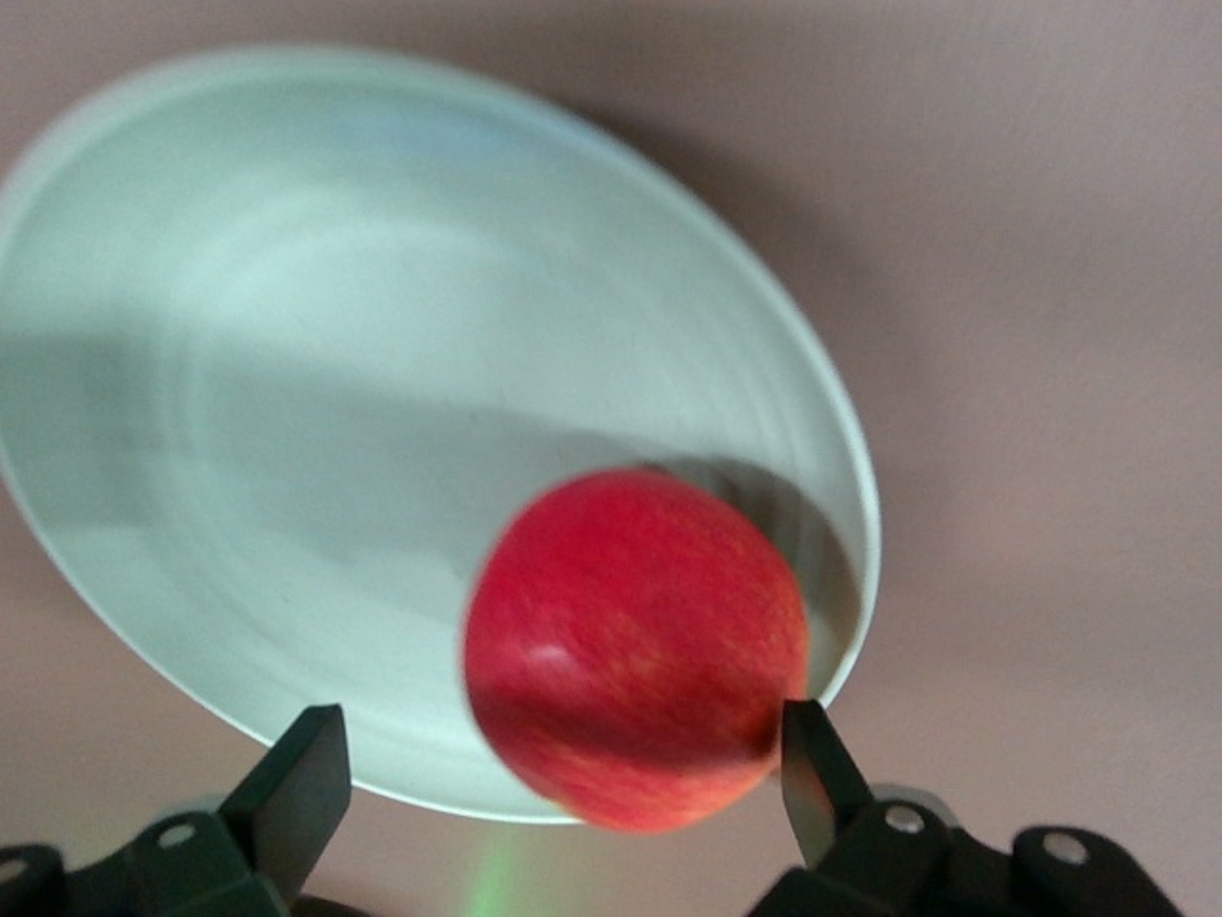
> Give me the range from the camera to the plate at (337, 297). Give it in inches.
Approximately 7 inches.
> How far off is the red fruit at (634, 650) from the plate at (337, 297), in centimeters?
Approximately 11 centimeters.
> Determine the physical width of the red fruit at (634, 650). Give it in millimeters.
Approximately 64 millimeters.
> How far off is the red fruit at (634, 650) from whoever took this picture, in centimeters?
Approximately 13 centimeters.
